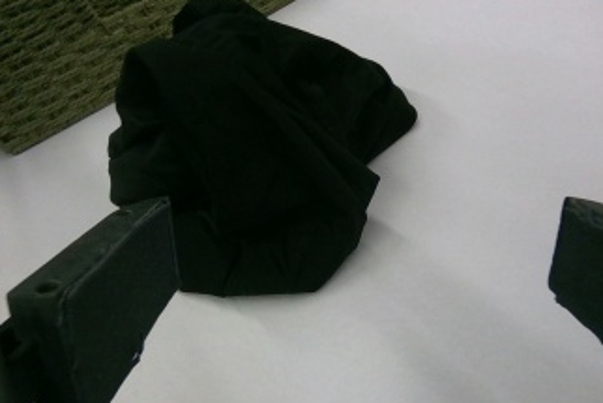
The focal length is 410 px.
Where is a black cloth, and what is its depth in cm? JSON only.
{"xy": [261, 113], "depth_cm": 18.9}
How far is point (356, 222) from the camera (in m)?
0.20
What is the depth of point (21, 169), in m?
0.37
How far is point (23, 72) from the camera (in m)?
0.36
